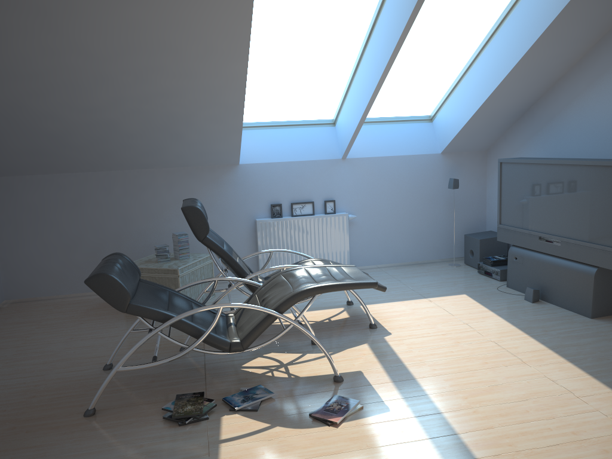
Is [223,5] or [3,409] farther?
[223,5]

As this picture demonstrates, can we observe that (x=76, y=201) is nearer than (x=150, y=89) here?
No

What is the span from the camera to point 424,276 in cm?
667

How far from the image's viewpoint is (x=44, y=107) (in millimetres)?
4968

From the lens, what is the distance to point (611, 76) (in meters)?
5.04

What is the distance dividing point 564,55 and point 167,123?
4094mm

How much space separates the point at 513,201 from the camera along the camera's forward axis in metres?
5.88

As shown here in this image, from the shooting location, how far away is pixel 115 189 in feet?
21.0

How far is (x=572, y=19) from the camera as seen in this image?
4.79 metres

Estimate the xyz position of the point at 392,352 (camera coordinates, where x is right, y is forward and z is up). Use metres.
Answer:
(0.71, 4.33, -1.01)

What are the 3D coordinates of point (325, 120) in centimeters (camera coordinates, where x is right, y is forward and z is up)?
(26, 706, 145)

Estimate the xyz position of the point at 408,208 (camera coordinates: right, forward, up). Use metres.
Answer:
(1.39, 7.19, 0.28)

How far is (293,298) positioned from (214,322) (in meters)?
0.57

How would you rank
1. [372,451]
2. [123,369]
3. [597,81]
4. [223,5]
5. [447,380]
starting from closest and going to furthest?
[372,451], [123,369], [447,380], [223,5], [597,81]

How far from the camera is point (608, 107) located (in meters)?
5.11

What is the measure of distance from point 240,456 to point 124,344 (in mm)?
2236

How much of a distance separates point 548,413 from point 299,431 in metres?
1.55

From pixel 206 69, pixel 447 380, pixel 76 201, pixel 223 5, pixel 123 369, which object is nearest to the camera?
pixel 123 369

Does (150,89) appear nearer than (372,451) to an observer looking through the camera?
No

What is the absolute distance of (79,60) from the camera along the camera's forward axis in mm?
4407

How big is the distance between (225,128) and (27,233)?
272 centimetres

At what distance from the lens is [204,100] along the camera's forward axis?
5207mm

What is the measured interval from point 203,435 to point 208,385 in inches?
27.2
